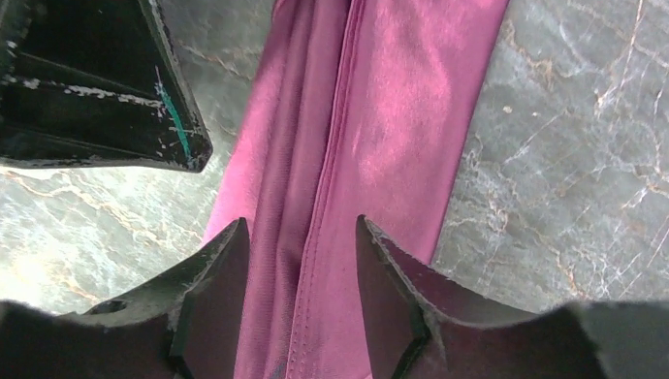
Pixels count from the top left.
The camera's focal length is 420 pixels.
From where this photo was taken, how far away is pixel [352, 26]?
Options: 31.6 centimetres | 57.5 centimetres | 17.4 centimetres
17.4 centimetres
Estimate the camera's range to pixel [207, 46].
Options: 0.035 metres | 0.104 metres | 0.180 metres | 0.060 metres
0.180 metres
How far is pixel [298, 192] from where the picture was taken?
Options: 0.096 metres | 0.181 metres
0.181 metres
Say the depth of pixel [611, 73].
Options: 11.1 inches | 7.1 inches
7.1 inches
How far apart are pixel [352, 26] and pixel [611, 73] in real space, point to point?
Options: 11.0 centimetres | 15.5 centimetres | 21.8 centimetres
11.0 centimetres
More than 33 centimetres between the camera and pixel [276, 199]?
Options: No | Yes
No
